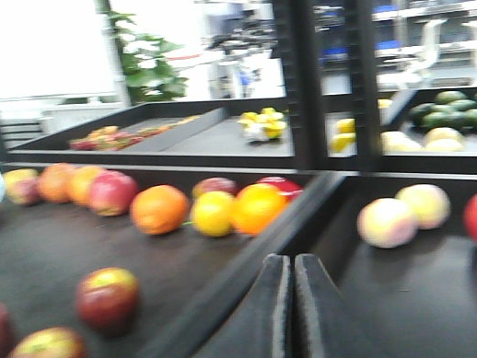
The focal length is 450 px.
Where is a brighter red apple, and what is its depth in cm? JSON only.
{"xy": [113, 189], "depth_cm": 95.9}
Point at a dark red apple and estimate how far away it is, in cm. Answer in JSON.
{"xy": [107, 294], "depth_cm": 55.5}
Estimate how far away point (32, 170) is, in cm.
120.6
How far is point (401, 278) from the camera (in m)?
0.63
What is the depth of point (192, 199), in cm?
101.9
